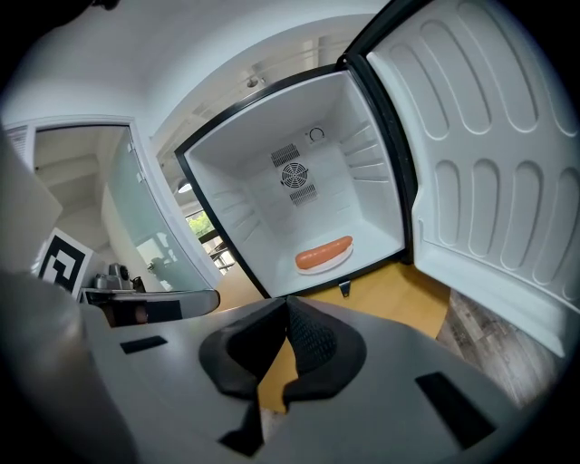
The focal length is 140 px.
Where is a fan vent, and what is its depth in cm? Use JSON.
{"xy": [281, 157], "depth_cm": 41.3}
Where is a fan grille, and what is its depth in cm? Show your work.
Location: (294, 174)
Edges: (294, 162), (294, 188)
Size in the image = 188 - 162 = 26 px
True size ≈ 8.4 cm
Distance from the camera = focal length * true size / size in the image = 140 * 8.4 / 26 = 45.2 cm
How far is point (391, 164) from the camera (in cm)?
21.9
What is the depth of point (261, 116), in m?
0.233
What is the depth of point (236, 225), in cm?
32.3
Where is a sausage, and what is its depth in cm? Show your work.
Location: (323, 254)
Edges: (297, 263), (351, 243)
Size in the image = sqrt((351 - 297)^2 + (263 - 243)^2) = 58 px
True size ≈ 16.3 cm
Distance from the camera = focal length * true size / size in the image = 140 * 16.3 / 58 = 39.3 cm
